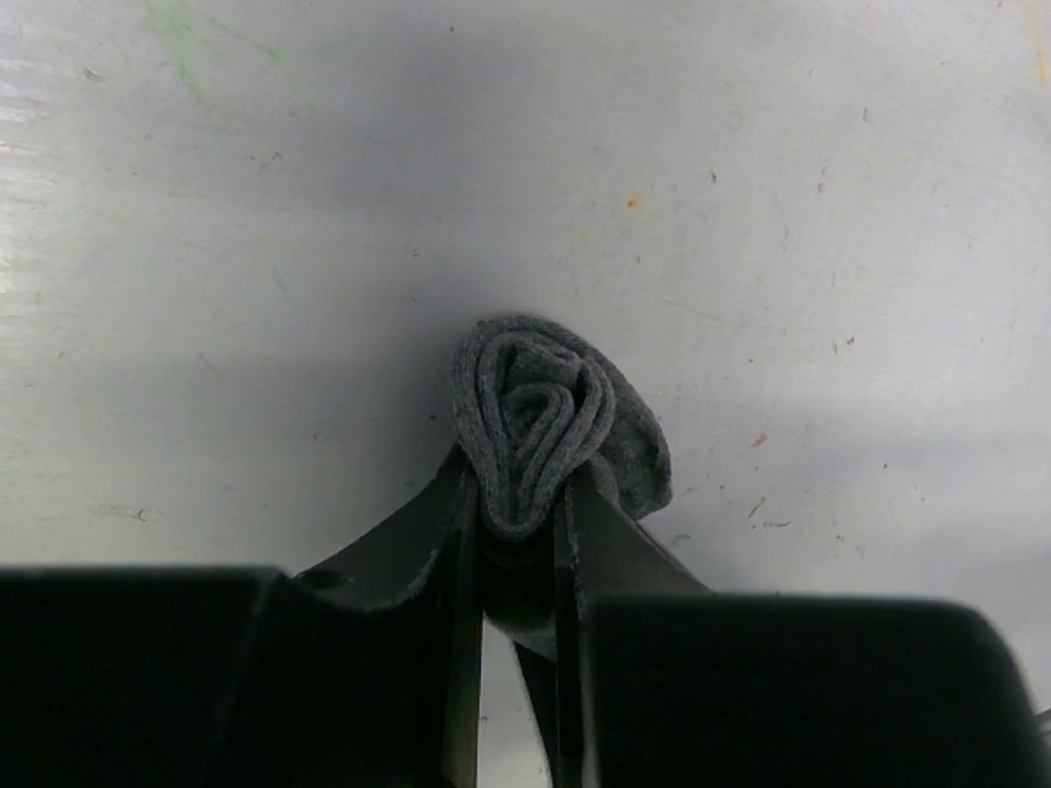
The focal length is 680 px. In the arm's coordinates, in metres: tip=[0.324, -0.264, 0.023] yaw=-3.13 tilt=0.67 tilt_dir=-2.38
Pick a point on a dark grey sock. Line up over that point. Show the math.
Dark grey sock: at (544, 408)
Where the gripper would land: (500, 427)
Offset right in the picture ≈ 0.001 m
Offset up in the picture ≈ 0.015 m
Picture right, in the arm's axes = (cos(yaw), sin(yaw)) = (cos(-3.13), sin(-3.13)) = (-1.000, -0.012)
Picture up, in the arm's axes = (-sin(yaw), cos(yaw)) = (0.012, -1.000)
Move = offset right × picture right + offset up × picture up = 0.001 × (-1.000, -0.012) + 0.015 × (0.012, -1.000) = (-0.001, -0.015) m
New position = tip + move = (0.324, -0.264) + (-0.001, -0.015) = (0.323, -0.279) m
Distance to move = √((-0.001)² + (-0.015)²) = 0.015 m
Lined up already (within 0.02 m)? 0.015 < 0.02, so yes
